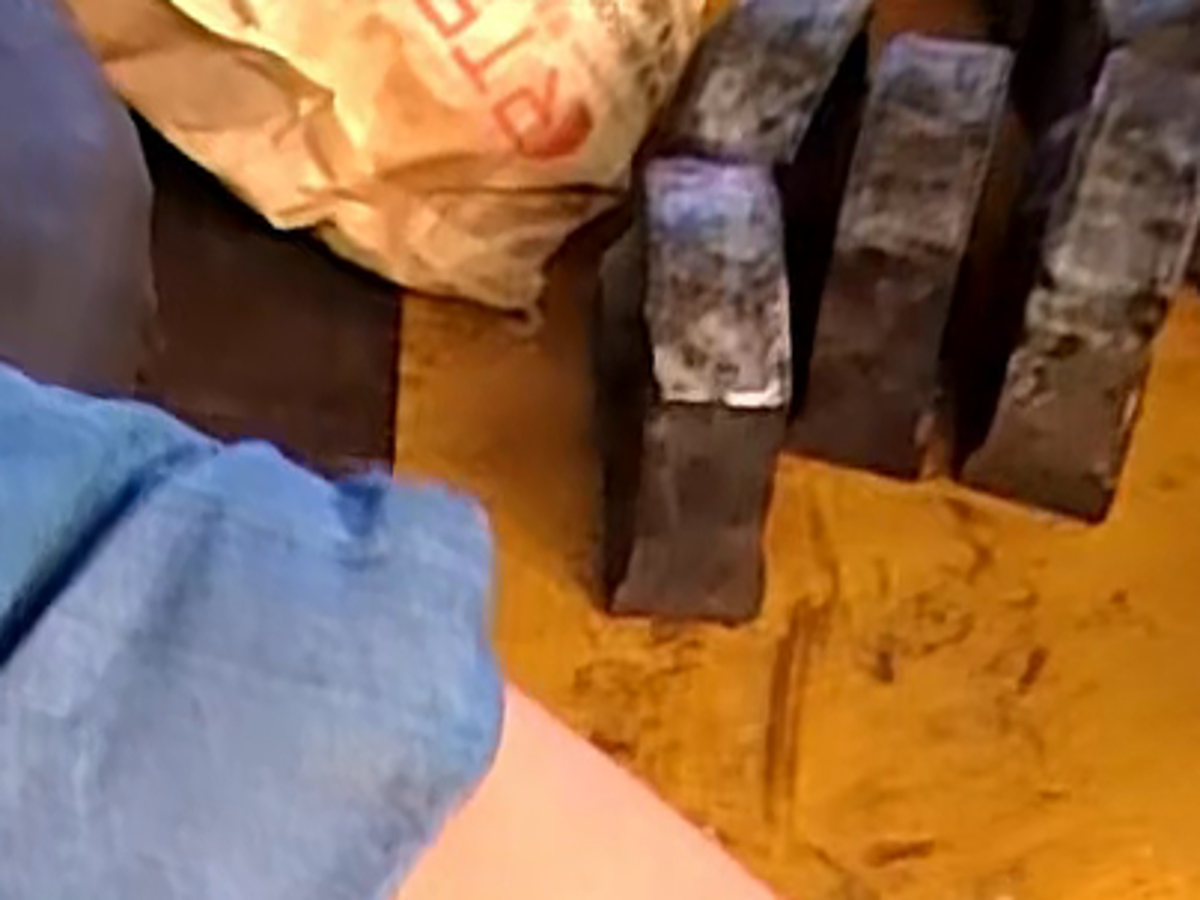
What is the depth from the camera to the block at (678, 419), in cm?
103.1
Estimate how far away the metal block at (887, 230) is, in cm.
107.9
